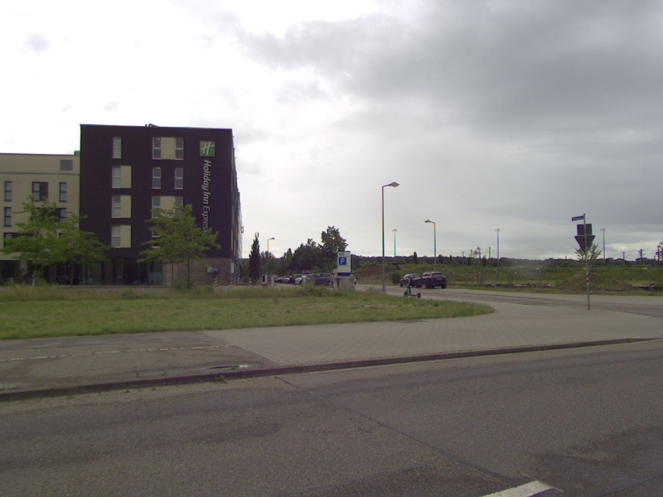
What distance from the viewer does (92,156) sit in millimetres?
48748

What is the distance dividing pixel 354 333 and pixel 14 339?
6261mm

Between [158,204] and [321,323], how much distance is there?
142ft

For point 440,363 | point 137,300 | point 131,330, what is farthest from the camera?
point 137,300

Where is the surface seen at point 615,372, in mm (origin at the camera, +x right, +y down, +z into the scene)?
(3890, 1645, 6941)

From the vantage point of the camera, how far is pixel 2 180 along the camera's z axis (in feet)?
184

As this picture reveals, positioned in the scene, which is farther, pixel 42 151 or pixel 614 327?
pixel 42 151

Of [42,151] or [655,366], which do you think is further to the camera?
[42,151]

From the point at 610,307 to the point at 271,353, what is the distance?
14632mm

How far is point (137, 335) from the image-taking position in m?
8.94

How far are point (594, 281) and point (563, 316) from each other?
98.6ft

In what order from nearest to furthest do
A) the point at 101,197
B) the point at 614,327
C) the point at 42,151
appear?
1. the point at 614,327
2. the point at 101,197
3. the point at 42,151

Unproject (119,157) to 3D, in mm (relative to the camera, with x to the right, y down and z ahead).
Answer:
(-22163, -9094, 49273)

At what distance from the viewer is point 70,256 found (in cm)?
4079

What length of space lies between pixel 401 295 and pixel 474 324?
38.0ft

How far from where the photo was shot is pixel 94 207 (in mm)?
48496

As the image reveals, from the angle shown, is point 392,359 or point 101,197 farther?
point 101,197

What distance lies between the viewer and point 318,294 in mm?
24734

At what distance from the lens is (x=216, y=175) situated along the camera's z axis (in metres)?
51.0

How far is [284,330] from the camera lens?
31.3ft

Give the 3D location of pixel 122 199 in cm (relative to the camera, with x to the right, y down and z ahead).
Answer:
(-2187, -497, 4908)

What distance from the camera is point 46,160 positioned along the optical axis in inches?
2351

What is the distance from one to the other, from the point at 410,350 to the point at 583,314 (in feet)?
29.9
